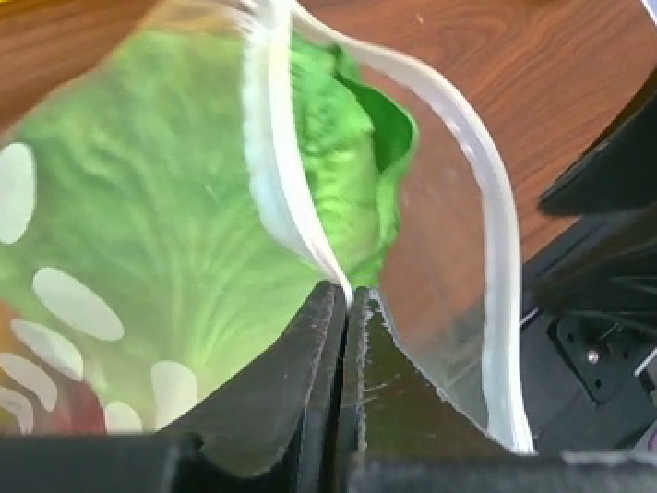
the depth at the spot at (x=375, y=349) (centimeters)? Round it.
approx. 11 cm
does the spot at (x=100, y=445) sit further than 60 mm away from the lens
nope
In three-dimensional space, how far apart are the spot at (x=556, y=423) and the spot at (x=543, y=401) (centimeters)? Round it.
approx. 2 cm
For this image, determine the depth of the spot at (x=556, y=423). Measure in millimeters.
approx. 518 mm
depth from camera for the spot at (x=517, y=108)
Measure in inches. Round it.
approx. 23 in
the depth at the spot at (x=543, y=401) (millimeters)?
approx. 519 mm
